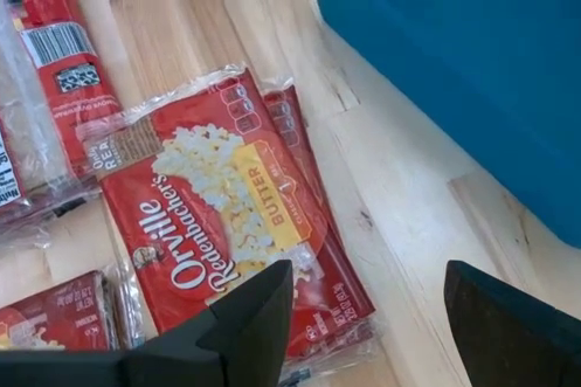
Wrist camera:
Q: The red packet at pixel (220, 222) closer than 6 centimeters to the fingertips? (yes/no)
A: No
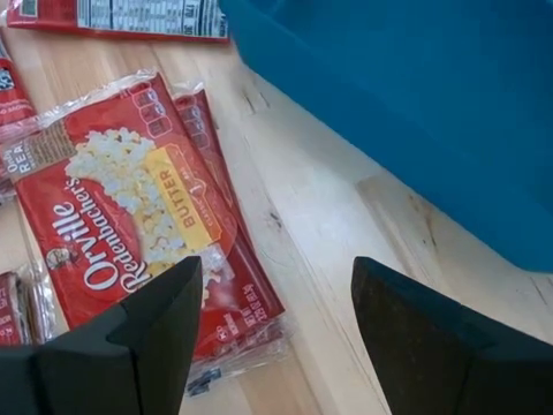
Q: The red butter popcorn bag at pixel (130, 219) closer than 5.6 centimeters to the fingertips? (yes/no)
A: No
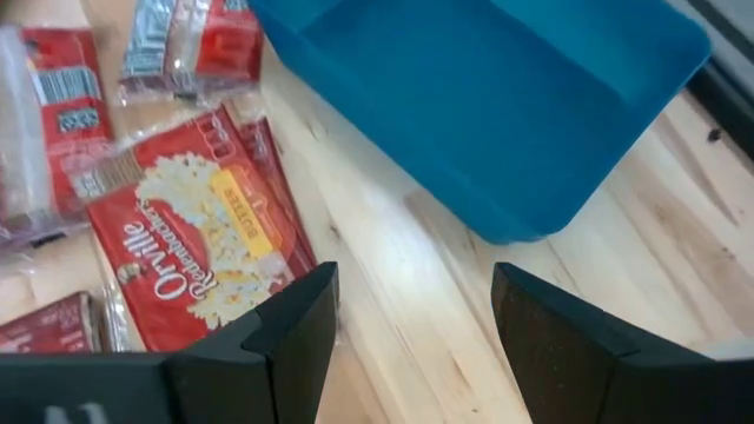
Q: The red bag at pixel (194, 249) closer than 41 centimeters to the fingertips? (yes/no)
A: Yes
